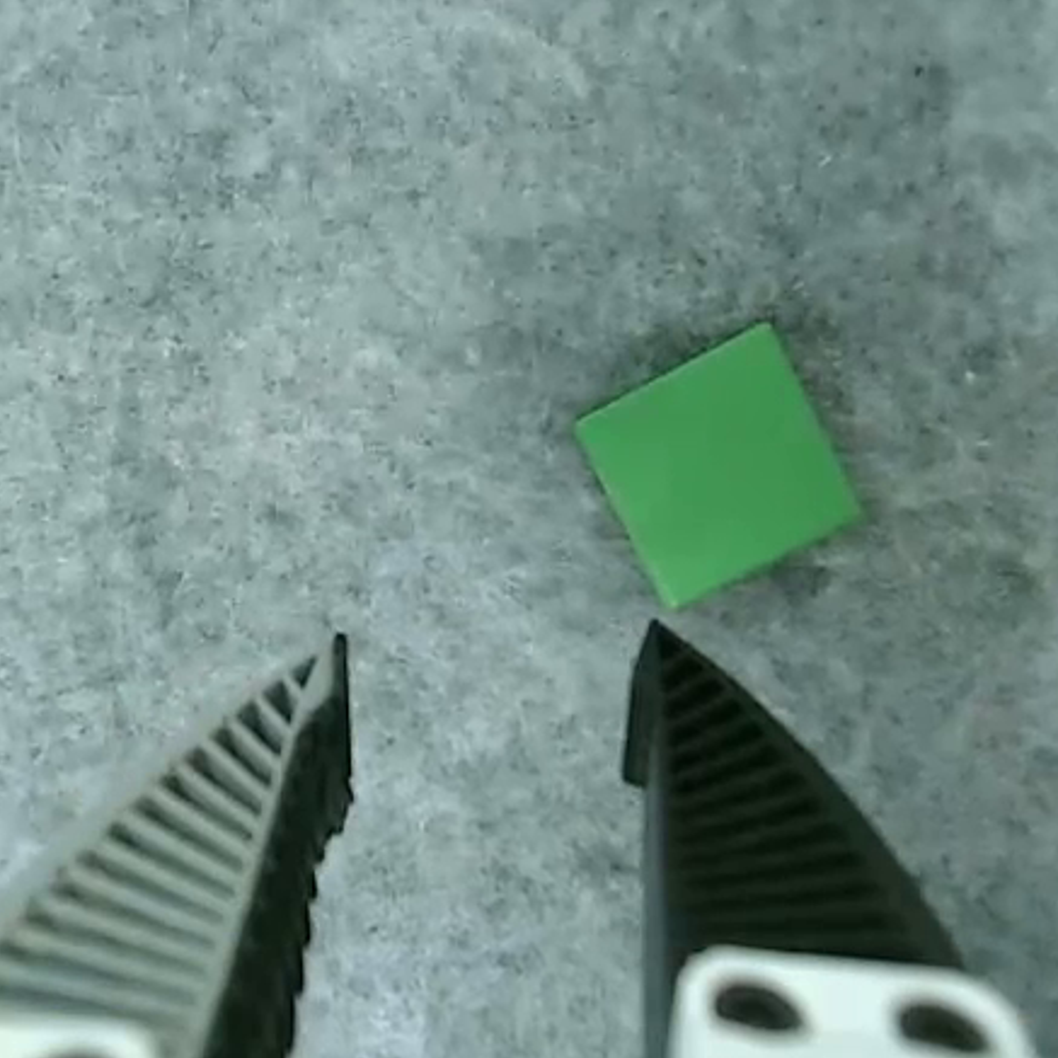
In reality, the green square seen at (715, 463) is 3.6cm wide.
